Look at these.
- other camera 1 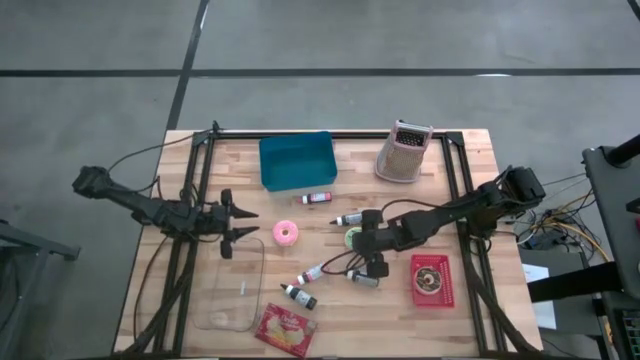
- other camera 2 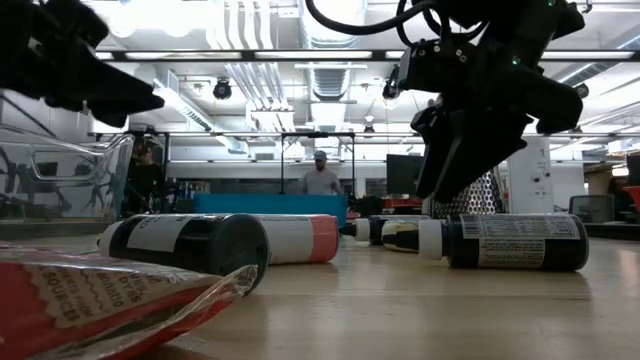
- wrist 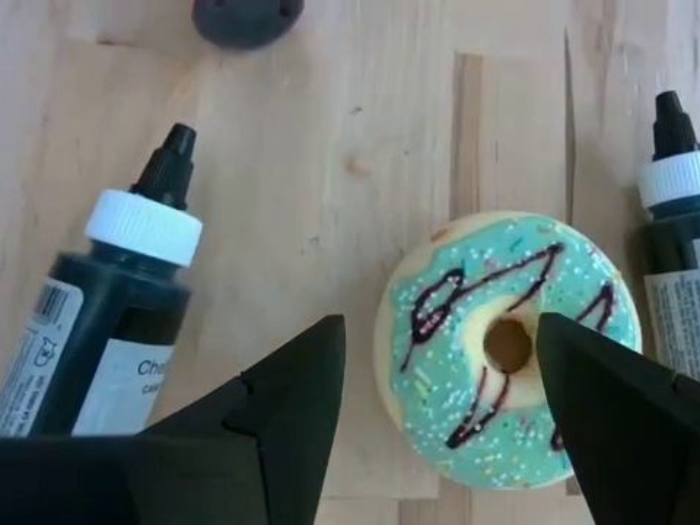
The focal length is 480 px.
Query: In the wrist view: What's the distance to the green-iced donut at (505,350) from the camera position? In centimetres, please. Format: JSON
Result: {"result_cm": 14.9}
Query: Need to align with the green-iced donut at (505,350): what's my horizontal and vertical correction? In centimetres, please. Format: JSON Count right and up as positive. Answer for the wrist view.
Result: {"right_cm": 2.0, "up_cm": -2.3}
